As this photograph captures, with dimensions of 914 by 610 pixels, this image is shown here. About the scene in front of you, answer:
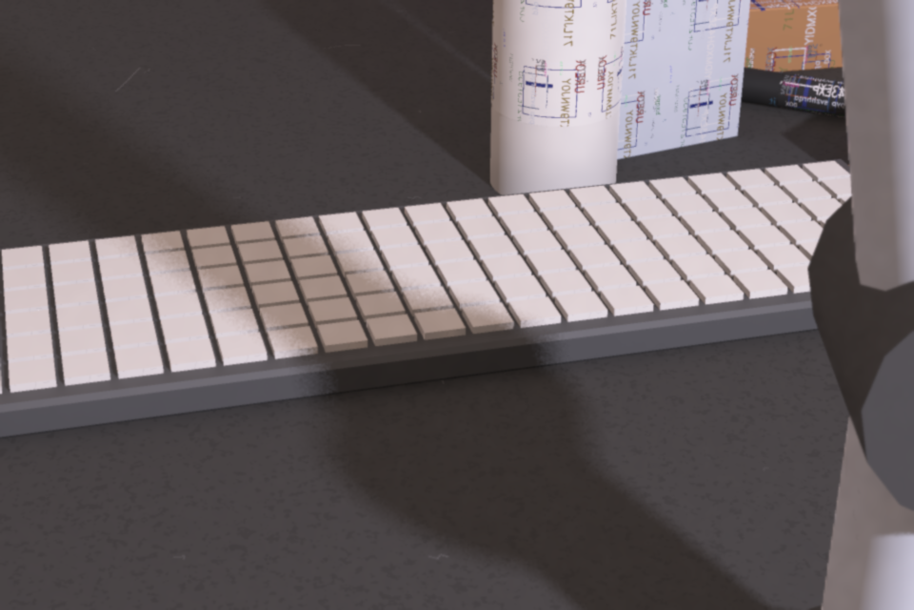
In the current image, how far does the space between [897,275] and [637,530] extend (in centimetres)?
20.8

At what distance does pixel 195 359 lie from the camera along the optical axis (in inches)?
23.55

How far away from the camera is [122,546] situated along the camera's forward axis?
527mm

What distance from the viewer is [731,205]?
0.72m

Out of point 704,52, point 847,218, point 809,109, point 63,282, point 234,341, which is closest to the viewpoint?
point 847,218

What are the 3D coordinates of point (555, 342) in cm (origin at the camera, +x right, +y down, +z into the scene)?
(3.8, 1.4, 62.3)

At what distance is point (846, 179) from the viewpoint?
0.74 m

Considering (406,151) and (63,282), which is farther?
(406,151)

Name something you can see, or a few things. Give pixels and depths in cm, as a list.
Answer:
- keyboard [404, 294]: 64.5 cm

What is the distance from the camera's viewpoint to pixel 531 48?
2.372ft

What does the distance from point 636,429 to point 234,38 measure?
46.2 cm

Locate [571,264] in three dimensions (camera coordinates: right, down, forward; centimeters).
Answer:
(4.7, -1.7, 66.8)

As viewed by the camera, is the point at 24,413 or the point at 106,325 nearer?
the point at 24,413

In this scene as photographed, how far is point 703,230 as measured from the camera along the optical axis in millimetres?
697

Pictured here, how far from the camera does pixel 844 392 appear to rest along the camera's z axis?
0.37 m

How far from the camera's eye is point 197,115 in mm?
852

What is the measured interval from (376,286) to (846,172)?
24.0 cm

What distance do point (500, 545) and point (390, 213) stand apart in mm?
220
